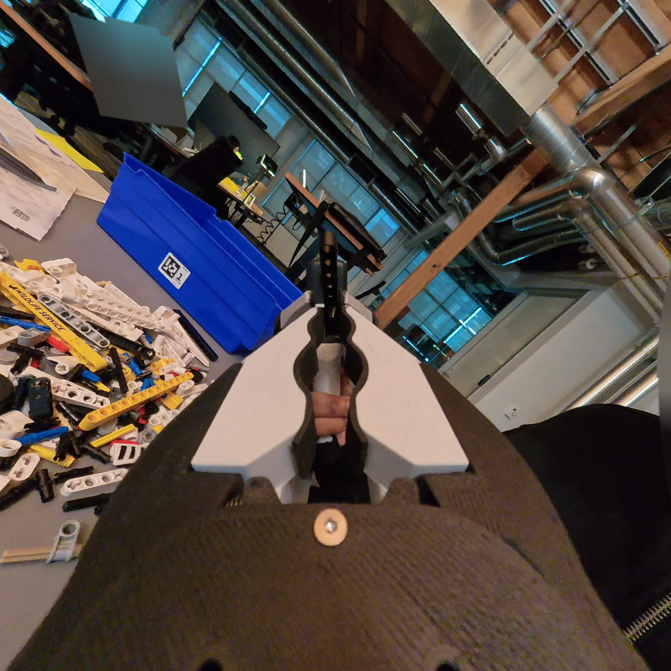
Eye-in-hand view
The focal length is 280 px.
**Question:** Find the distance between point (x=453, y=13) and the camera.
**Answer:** Point (x=453, y=13) sits about 75.5 in away.

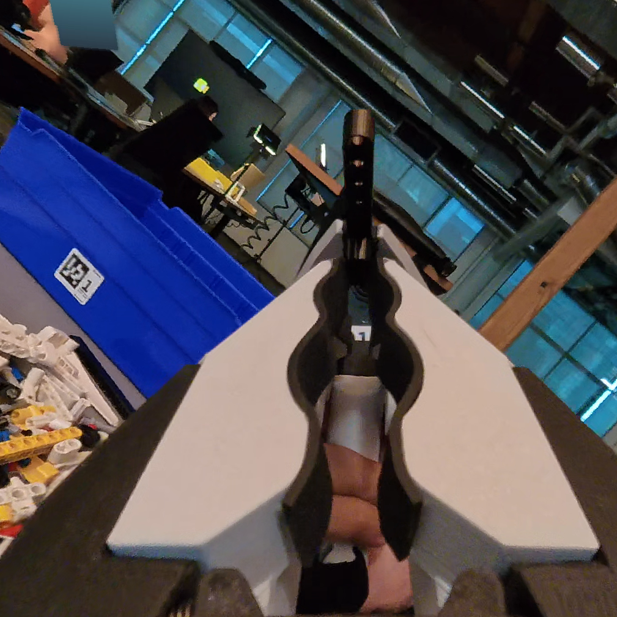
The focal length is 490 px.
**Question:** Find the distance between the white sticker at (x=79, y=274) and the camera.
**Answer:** The white sticker at (x=79, y=274) sits about 17.1 in away.

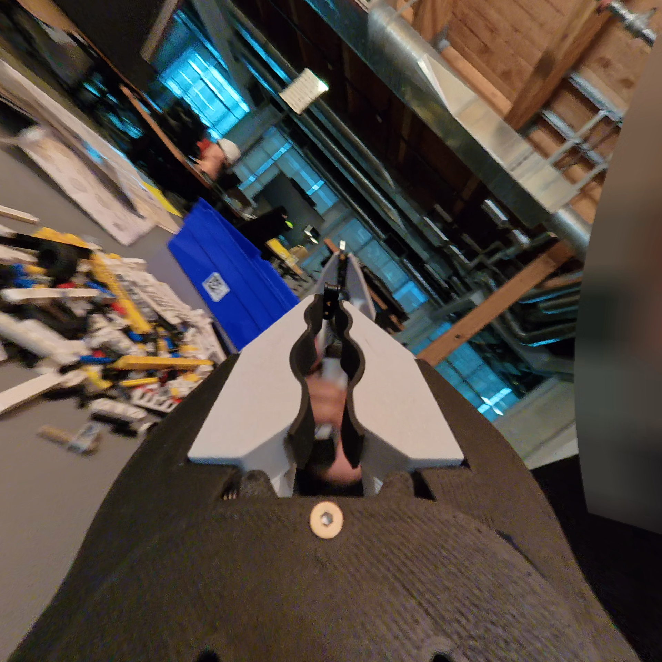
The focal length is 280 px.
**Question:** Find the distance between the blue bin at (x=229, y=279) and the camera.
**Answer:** The blue bin at (x=229, y=279) sits about 17.2 in away.

